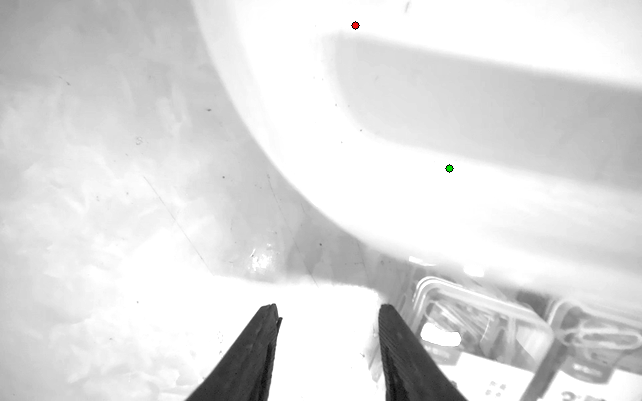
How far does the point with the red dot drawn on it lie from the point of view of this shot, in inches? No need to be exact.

3 inches

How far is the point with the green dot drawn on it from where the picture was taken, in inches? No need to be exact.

4 inches

